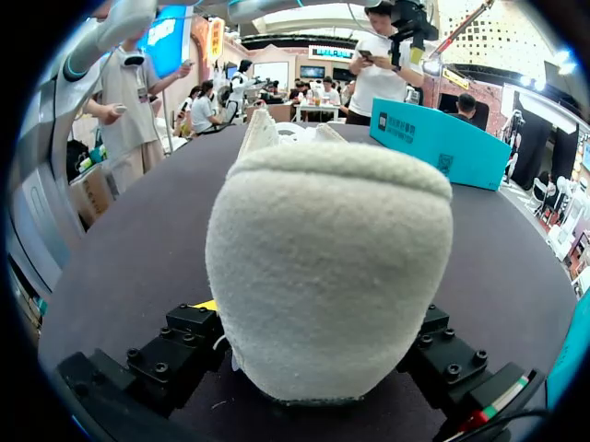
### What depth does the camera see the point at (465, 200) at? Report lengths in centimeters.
Approximately 27.5cm.

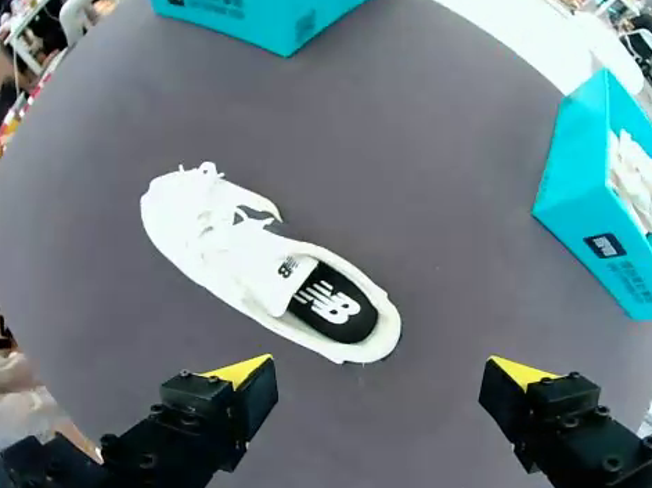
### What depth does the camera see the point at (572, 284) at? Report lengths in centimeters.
Approximately 32.2cm.

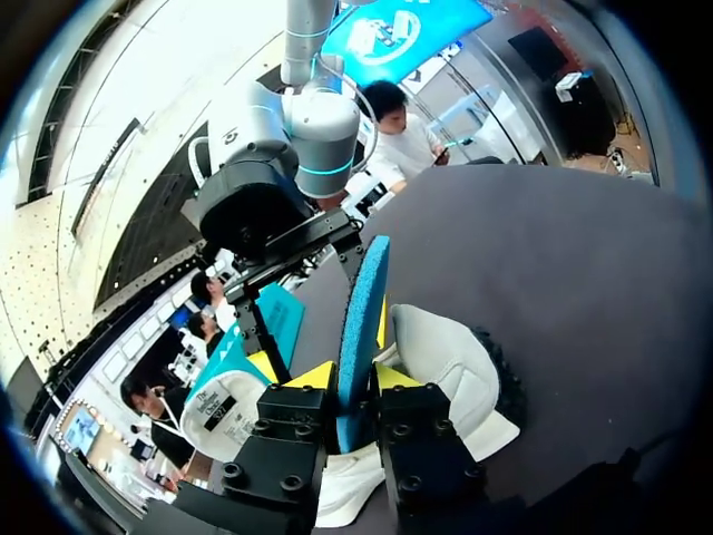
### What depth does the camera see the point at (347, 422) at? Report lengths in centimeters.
Approximately 8.3cm.

